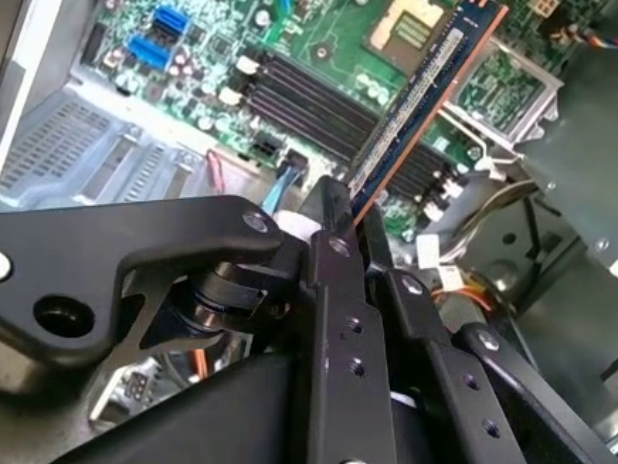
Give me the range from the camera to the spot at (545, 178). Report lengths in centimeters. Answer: 30.9 cm
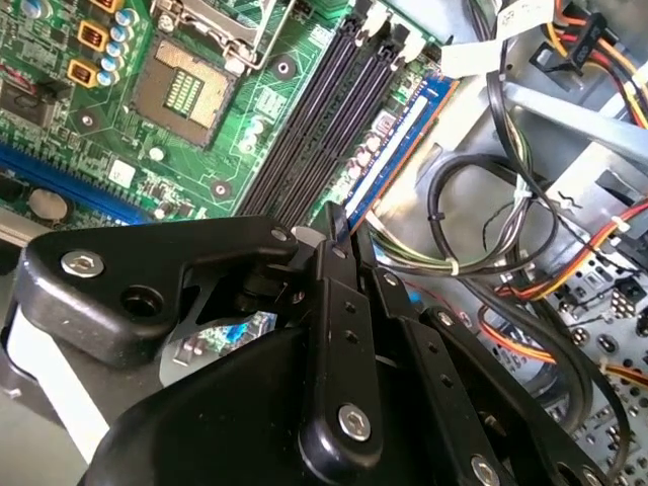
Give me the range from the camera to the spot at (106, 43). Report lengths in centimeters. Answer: 18.3 cm
